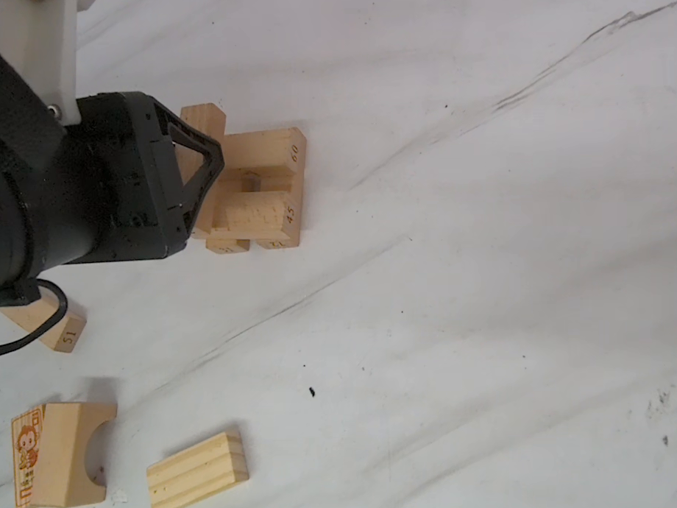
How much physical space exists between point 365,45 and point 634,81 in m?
0.179

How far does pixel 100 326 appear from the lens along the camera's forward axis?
0.384 m

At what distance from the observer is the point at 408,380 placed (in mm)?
278

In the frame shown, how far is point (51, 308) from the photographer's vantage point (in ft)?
1.279

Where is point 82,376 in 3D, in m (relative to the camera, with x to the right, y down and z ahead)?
(-0.182, 0.085, 0.378)

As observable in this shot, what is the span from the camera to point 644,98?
268 mm

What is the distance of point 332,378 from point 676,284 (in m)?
0.196

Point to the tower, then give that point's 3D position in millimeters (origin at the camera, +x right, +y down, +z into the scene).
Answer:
[259, 187], at (-50, -40, 342)

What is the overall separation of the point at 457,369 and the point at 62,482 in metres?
0.251

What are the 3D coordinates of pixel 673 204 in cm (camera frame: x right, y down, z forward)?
(17.9, -2.5, 24.5)

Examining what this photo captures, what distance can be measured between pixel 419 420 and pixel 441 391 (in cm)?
2.0

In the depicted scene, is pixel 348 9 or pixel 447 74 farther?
pixel 348 9

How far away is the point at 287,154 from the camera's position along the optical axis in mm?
323

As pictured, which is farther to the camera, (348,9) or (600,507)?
(348,9)

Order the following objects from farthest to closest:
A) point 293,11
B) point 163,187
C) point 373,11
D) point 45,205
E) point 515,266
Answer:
point 293,11, point 373,11, point 515,266, point 163,187, point 45,205

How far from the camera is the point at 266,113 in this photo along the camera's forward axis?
0.378 meters

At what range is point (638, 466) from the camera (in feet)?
0.715

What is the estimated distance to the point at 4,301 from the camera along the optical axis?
0.679 ft
